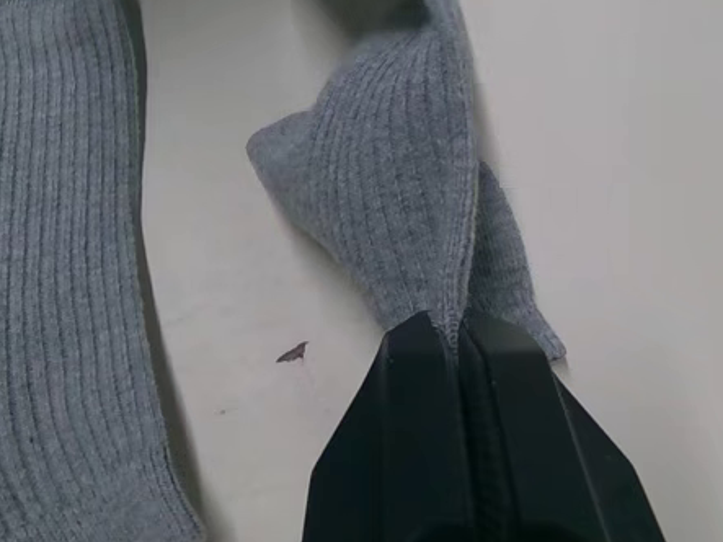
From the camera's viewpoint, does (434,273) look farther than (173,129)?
No

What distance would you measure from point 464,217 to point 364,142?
0.078 feet

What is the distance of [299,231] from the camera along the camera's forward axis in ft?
0.48

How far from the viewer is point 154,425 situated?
0.413 feet

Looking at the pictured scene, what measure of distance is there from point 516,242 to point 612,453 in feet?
0.21

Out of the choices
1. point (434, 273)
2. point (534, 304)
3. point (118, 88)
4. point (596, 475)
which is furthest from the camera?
point (118, 88)

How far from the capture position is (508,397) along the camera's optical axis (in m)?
0.07

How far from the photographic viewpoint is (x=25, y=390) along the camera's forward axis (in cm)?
12.8

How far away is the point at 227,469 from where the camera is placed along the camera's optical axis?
12.9 centimetres

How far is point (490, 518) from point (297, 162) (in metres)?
0.08

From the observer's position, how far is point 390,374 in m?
0.07

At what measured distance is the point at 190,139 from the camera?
16.1 centimetres

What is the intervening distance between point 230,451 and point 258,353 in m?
0.02

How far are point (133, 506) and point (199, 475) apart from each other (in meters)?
0.01

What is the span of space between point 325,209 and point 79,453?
66 millimetres

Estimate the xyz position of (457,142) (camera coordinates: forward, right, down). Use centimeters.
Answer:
(9.8, 1.5, -1.9)

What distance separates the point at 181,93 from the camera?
16.7 cm

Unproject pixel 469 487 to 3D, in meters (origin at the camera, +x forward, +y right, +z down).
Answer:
(0.061, 0.010, 0.021)

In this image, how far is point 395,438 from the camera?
0.214 ft

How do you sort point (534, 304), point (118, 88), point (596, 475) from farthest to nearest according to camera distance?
1. point (118, 88)
2. point (534, 304)
3. point (596, 475)

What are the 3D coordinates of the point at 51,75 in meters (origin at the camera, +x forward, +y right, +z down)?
(0.164, -0.078, -0.049)

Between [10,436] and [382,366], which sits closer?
[382,366]

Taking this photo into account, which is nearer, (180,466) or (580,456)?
(580,456)
